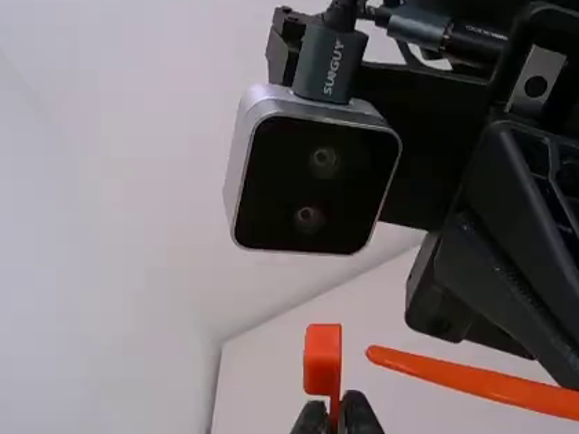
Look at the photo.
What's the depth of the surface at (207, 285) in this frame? Somewhere near 99.9 centimetres.
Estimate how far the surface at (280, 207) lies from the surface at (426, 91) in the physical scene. Just about 5.4 centimetres.
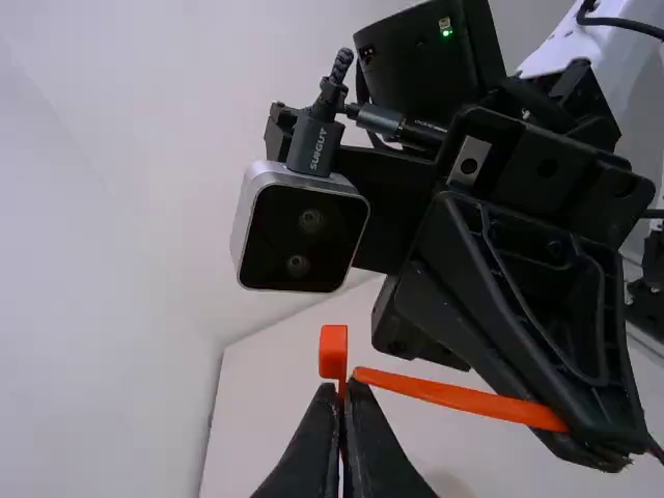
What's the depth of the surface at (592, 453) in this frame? Somewhere near 8.1 centimetres.
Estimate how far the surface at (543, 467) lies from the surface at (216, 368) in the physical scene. Just about 69.6 centimetres.
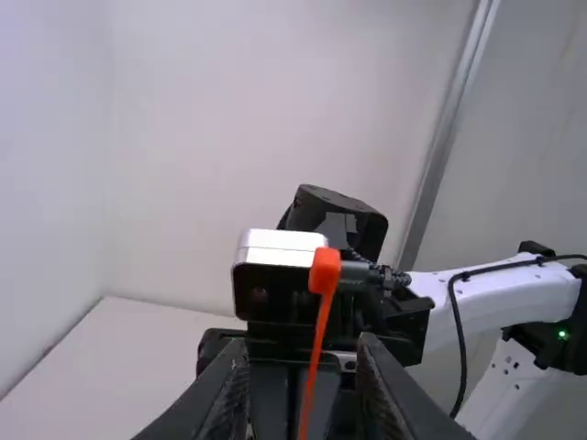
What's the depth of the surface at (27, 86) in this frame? Somewhere near 59.5 centimetres.
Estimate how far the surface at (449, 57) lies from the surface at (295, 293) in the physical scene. Just about 83.7 centimetres.
